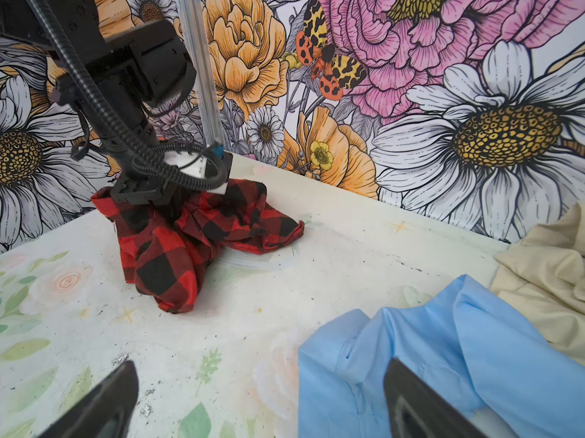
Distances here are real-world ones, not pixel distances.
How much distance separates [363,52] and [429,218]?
279 mm

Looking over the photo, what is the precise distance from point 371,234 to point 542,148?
22.4cm

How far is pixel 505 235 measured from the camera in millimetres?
432

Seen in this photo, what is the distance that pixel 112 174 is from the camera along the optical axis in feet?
1.866

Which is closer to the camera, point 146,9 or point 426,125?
point 426,125

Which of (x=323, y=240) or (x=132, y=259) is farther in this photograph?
(x=323, y=240)

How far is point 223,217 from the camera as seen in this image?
0.360 m

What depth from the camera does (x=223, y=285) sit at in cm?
34.9

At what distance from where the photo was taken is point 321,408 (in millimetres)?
237

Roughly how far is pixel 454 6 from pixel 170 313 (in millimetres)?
514

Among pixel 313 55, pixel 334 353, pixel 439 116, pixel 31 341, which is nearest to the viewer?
pixel 334 353

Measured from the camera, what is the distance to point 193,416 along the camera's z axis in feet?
0.746

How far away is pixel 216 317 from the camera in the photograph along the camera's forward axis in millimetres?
310

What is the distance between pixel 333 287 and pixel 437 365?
136 mm

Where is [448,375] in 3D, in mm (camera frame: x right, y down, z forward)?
(134, 129, 236)

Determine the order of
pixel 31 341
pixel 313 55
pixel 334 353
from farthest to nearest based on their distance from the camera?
pixel 313 55, pixel 31 341, pixel 334 353

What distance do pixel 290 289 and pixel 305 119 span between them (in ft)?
1.193

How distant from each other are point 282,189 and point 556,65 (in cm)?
39.9

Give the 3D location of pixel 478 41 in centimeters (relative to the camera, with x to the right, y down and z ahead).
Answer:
(22.7, -20.7, 35.7)

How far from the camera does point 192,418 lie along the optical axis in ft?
0.742

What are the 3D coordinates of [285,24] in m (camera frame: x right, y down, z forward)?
(-0.016, -0.346, 0.496)

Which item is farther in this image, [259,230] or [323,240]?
[323,240]

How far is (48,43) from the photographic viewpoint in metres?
0.187
